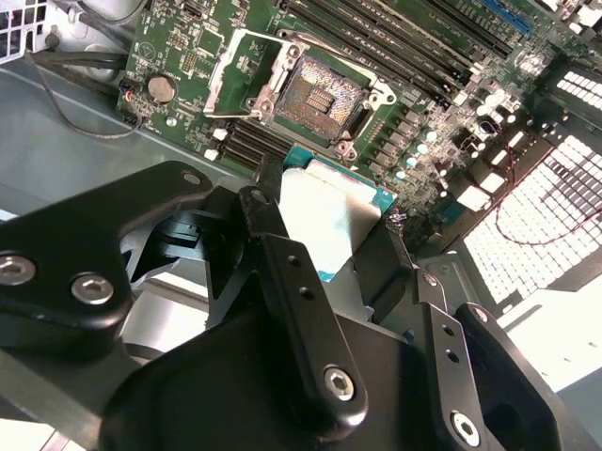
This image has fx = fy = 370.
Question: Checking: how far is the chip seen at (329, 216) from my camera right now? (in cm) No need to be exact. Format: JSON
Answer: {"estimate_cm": 15}

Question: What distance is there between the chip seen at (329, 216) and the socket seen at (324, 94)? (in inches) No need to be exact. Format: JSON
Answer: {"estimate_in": 7}

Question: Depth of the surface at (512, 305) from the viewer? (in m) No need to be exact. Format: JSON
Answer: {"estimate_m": 0.25}

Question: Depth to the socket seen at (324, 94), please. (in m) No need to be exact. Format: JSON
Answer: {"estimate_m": 0.29}

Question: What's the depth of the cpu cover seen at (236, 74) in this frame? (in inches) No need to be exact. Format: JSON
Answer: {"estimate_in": 11}

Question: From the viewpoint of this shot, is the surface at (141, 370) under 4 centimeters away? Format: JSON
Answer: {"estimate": false}

